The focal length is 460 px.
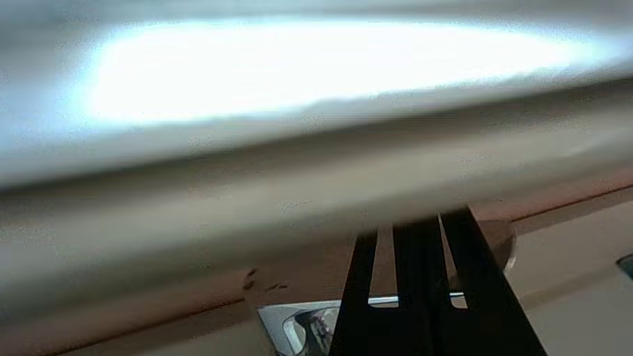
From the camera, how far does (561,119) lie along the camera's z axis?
0.846 ft

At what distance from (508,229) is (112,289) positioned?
23.6 cm

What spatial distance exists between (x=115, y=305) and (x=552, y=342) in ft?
0.96

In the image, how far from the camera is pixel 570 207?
1.019 feet

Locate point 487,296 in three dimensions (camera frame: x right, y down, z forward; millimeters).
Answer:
(31, 22, 79)

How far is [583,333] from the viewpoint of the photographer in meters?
0.32

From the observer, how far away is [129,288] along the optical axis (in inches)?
8.88

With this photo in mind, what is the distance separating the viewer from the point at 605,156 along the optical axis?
0.29 m

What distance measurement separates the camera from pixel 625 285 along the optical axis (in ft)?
1.15

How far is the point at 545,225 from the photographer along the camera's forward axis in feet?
0.99

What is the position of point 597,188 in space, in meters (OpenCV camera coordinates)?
(0.207, 0.008, 0.311)

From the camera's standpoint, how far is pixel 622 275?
35.7cm

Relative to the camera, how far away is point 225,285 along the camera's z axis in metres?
0.24

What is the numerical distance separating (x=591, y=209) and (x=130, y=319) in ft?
1.01

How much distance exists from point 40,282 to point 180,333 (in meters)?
0.07

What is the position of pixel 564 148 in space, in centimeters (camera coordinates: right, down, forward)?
(15.8, -1.9, 27.3)

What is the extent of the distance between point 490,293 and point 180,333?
0.673 feet
